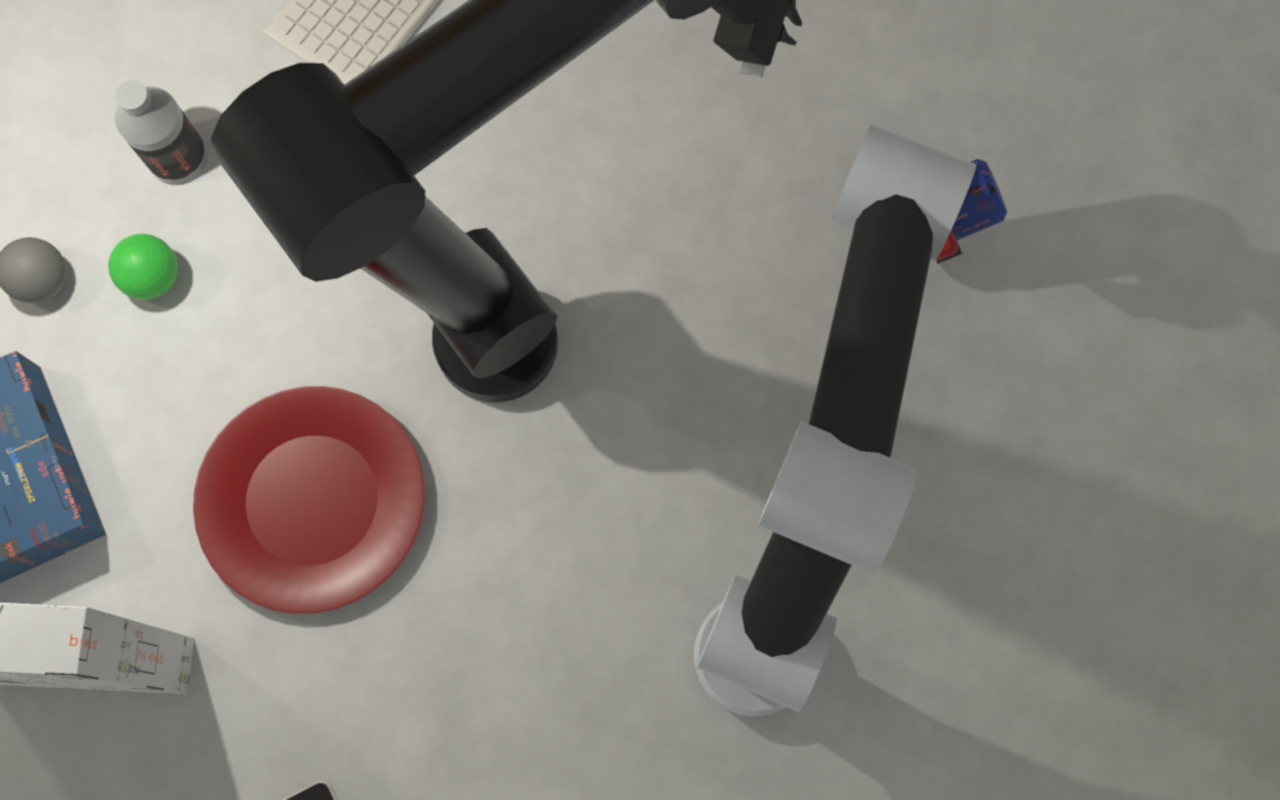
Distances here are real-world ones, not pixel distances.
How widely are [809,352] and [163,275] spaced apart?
655 millimetres

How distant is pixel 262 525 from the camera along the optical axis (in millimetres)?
1428

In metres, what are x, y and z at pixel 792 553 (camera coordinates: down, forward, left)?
(0.119, 1.116, -0.118)

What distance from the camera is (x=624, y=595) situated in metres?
1.416

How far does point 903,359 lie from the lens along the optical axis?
44.67 inches

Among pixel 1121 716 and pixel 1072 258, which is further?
pixel 1072 258

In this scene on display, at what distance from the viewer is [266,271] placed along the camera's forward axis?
149.8cm

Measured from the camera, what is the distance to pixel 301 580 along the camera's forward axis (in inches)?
55.49

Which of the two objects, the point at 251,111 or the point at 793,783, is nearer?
the point at 251,111

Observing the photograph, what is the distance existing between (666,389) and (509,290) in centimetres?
24.0

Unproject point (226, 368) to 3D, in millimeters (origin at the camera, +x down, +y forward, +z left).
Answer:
(-32, 1472, 421)

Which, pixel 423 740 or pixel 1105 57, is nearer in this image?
pixel 423 740

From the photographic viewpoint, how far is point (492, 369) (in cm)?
135.3

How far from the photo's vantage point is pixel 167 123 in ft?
4.656

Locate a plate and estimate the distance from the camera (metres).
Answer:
(308, 499), 1.435 metres

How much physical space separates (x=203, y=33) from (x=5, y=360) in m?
0.417

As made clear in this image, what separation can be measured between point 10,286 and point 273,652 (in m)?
0.449

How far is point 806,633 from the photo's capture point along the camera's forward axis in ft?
3.889
